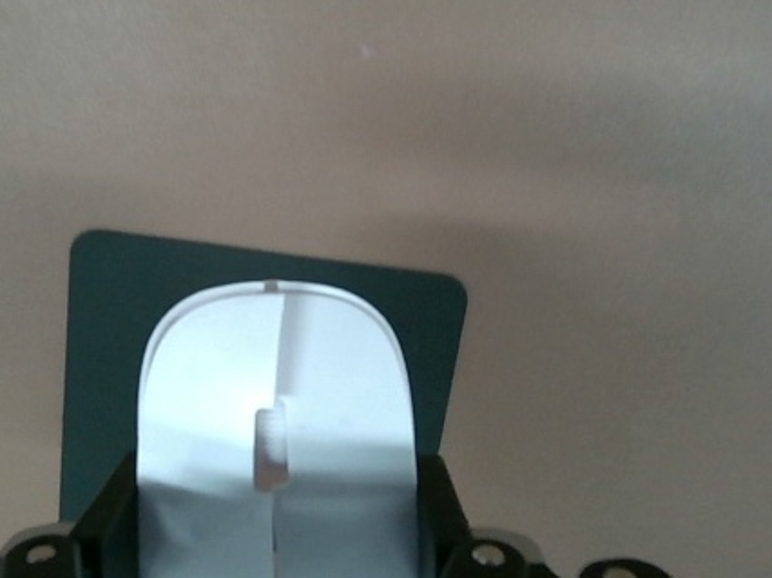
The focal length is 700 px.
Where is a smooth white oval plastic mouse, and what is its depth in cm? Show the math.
Pixel: (278, 472)
Edges: (138, 476), (414, 476)
Size in the image = 414 - 138 = 276 px
Physical size: about 5.3 cm
Distance from the camera = focal length * physical size / size in the image = 700 * 5.3 / 276 = 13.4 cm
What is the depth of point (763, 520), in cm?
31.3
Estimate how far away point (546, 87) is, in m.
0.27
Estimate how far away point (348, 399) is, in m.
0.14
